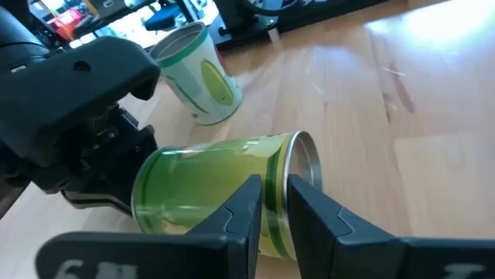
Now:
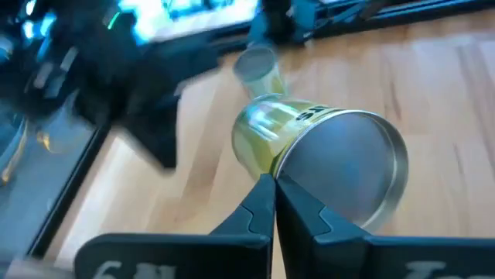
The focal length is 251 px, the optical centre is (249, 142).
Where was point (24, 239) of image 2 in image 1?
out of view
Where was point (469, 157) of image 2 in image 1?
out of view
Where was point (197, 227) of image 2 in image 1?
out of view
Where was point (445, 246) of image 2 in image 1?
on the gripper
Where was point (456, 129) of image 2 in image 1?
out of view
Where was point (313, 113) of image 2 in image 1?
moved
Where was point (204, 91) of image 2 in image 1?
[145, 107]
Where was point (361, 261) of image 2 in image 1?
on the gripper
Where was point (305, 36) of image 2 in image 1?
[268, 22]
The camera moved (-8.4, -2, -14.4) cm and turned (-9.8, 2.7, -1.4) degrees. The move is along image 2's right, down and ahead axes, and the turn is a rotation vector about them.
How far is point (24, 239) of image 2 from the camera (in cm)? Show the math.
Same point in image 1: out of view, so can't triangulate
Depth ~ 42.6 cm
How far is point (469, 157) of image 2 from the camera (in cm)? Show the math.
Same point in image 1: out of view, so can't triangulate
Depth ~ 27.1 cm
